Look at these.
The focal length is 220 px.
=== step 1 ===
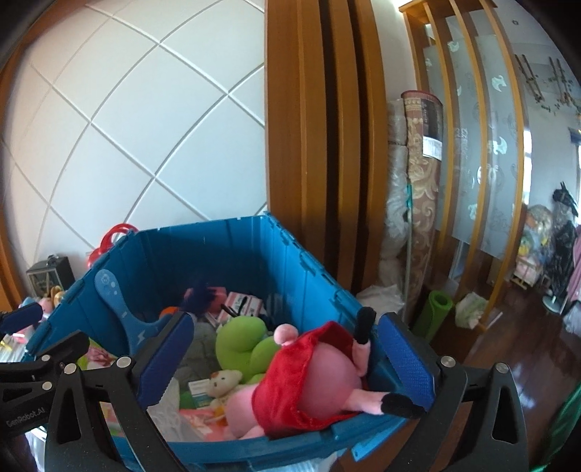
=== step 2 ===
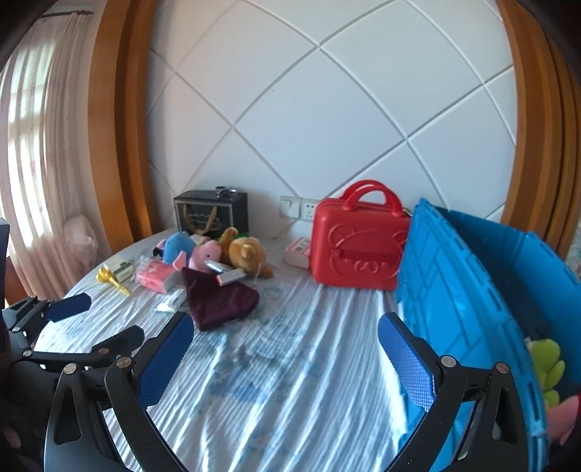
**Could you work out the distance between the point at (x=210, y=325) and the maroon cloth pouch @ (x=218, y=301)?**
7 cm

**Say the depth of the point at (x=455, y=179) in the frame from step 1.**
69 cm

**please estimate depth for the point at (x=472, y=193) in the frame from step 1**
65 cm

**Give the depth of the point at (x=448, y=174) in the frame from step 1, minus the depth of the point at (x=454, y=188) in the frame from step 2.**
13 cm

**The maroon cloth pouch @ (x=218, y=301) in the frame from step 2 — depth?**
52 cm

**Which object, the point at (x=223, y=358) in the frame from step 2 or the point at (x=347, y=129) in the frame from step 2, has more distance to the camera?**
the point at (x=347, y=129) in the frame from step 2

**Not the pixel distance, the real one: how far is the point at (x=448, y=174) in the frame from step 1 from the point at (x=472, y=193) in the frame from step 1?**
13 cm

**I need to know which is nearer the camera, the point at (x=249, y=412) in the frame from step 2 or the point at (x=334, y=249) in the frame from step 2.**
the point at (x=249, y=412) in the frame from step 2

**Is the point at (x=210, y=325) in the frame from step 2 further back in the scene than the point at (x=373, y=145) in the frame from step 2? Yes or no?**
no

